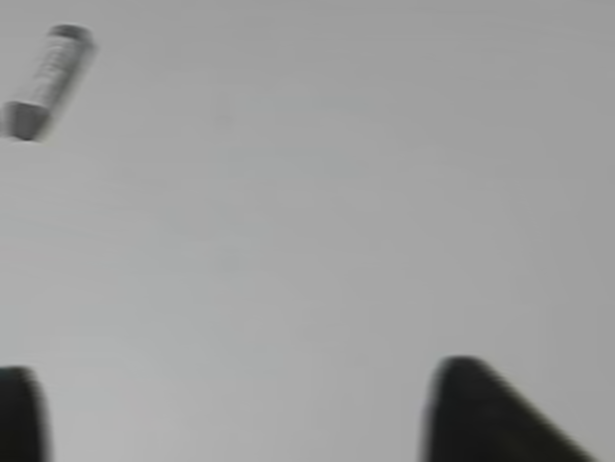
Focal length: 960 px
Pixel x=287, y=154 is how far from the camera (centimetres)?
~42.4 cm

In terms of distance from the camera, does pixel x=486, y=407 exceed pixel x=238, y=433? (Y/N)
N

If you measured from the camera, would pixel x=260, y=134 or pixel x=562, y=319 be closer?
Pixel x=562, y=319

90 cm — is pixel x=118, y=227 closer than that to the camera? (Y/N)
Y

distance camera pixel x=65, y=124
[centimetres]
~43.7 cm

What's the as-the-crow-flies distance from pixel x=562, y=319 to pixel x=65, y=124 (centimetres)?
~23.2 cm

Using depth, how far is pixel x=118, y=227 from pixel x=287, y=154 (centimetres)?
~8.1 cm

